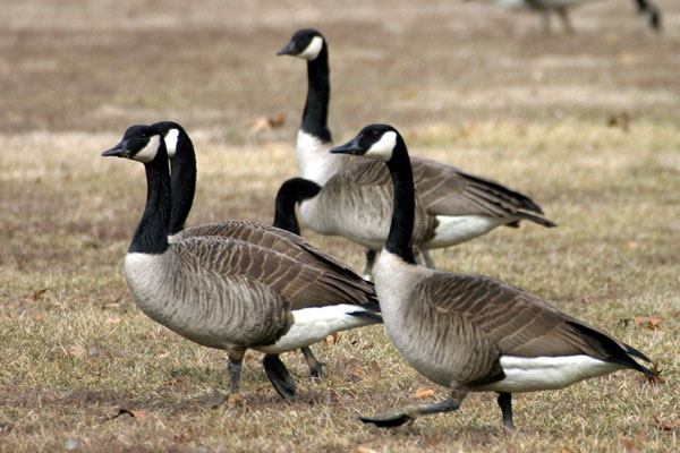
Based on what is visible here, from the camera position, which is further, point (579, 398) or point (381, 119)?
point (381, 119)

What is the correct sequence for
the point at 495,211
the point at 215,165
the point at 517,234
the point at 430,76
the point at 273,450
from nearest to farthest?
the point at 273,450 < the point at 495,211 < the point at 517,234 < the point at 215,165 < the point at 430,76

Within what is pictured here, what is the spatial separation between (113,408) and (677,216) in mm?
11834

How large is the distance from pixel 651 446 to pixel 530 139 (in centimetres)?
1926

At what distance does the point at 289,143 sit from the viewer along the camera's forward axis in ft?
91.1

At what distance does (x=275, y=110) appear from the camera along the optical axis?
3331cm

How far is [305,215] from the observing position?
637 inches

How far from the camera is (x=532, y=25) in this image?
2227 inches

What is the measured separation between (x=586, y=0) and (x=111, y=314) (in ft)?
125

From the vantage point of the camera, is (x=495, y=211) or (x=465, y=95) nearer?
(x=495, y=211)

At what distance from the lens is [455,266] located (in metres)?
17.1

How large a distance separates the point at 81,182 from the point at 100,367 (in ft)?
36.3

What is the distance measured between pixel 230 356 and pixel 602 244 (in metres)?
8.89

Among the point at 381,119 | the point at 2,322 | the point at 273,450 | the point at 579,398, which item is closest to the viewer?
the point at 273,450

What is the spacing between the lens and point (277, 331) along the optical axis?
10.1 metres

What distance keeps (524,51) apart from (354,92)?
35.7ft

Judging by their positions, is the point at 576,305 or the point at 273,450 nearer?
the point at 273,450

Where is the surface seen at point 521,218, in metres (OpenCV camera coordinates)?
(1.52, -0.07, 15.37)

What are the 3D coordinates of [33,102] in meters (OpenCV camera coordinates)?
(-5.57, -2.25, 33.44)

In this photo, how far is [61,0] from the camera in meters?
63.1

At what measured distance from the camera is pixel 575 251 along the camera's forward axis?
18.1 meters

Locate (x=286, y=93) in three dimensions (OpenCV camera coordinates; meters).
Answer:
(-1.08, -2.67, 36.87)

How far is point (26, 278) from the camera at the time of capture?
15.4m
